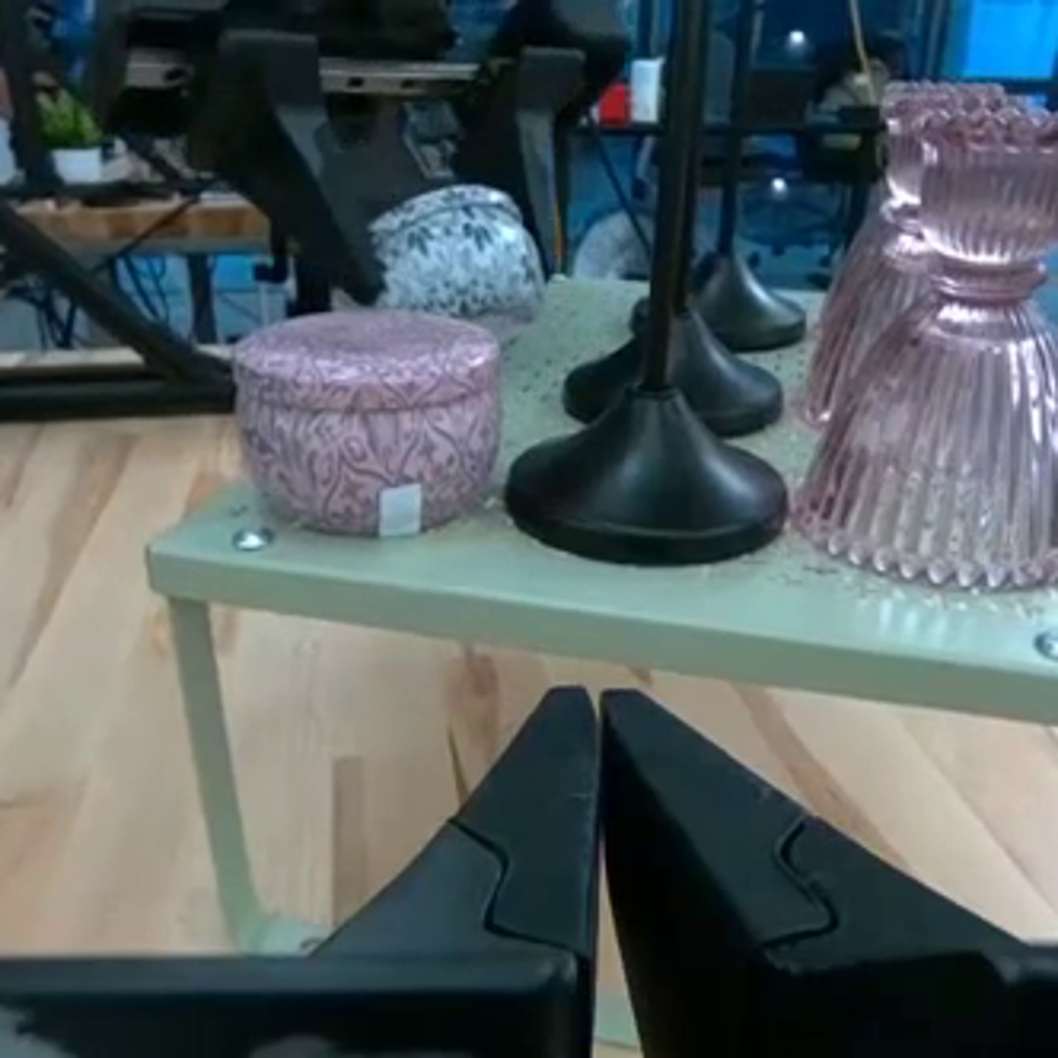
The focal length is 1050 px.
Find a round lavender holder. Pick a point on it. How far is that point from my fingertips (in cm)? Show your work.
Where the fingertips would meet: pixel (622, 751), depth ≈ 10.9 cm
Round lavender holder: pixel (371, 403), depth ≈ 22.0 cm
Ahead = object depth - fingertip depth = 22.0 - 10.9 = 11.1 cm
Right of the fingertips ≈ -4.2 cm
Down from the fingertips ≈ -5.4 cm
Total distance = √(ahead² + right² + down²) = √(11.1² + (-4.2)² + (-5.4)²) = 13.0 cm
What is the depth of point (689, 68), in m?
0.221
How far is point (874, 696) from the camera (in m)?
0.200
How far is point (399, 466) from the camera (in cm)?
22.8
